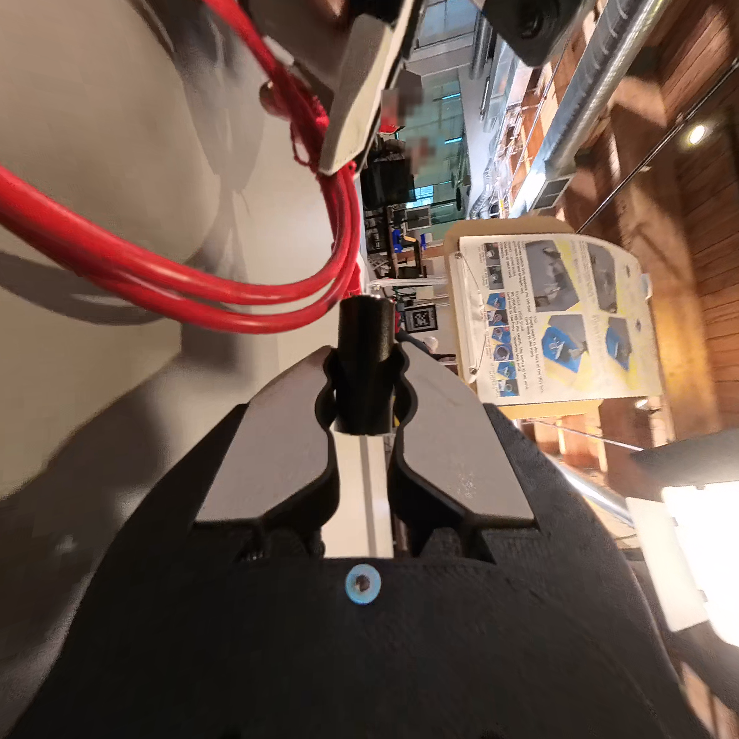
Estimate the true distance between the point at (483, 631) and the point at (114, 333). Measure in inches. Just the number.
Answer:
4.6
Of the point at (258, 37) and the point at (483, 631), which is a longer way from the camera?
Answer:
point at (258, 37)
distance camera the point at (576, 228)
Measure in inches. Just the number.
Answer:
168.2
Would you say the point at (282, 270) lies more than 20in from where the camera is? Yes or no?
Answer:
No.
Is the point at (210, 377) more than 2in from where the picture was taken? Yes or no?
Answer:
Yes.
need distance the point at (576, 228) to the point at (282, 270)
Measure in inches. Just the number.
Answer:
209.9
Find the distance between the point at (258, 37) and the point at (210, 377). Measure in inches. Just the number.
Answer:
5.7
